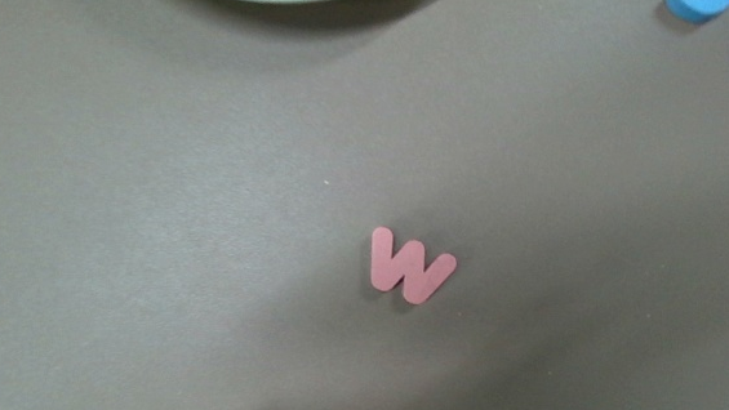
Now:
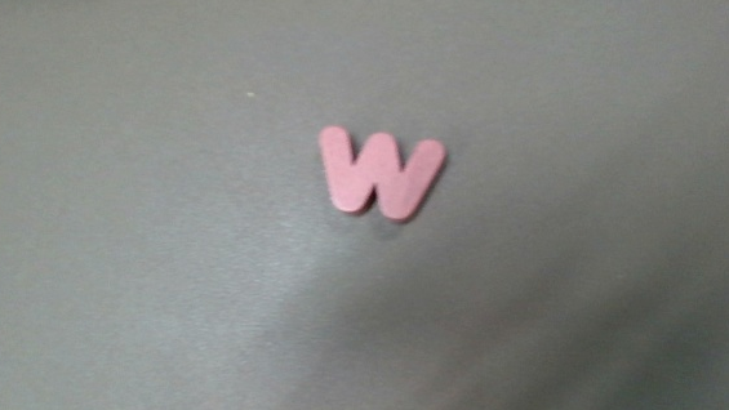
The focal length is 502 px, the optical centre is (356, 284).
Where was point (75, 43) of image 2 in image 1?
[199, 106]
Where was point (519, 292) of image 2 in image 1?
[481, 369]
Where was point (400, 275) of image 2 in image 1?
[403, 339]
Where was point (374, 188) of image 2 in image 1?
[402, 278]
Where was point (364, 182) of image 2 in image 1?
[396, 272]
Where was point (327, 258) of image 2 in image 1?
[354, 316]
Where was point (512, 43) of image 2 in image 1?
[519, 196]
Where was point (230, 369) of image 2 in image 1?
[265, 379]
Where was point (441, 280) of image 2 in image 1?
[431, 349]
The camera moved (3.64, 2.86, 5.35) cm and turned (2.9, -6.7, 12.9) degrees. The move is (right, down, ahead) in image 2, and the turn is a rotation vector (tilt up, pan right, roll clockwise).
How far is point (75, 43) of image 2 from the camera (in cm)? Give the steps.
In image 1: (199, 106)
Lens distortion: small
Corrected for the turn = (199, 106) rotated by (-2.9, 6.7, -12.9) degrees = (232, 170)
Shift in x = 232 - 75 = 157 px
Pixels from centre = 232 - 356 = -124 px
Depth = (focal length · move right - pixels from centre · move ahead) / shift = (502 · 3.64 - (-124) · 5.35) / 157 = (1827.28 - (-663.4)) / 157 = 2490.68 / 157 = 15.9 cm
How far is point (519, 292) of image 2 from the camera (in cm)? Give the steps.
In image 1: (481, 369)
Lens distortion: small
Corrected for the turn = (481, 369) rotated by (-2.9, 6.7, -12.9) degrees = (566, 361)
Shift in y = 361 - 292 = 69 px
Pixels from centre = 361 - 284 = 77 px
Depth = (focal length · move down - pixels from centre · move ahead) / shift = (502 · 2.86 - 77 · 5.35) / 69 = (1435.72 - 411.95) / 69 = 1023.77 / 69 = 14.8 cm
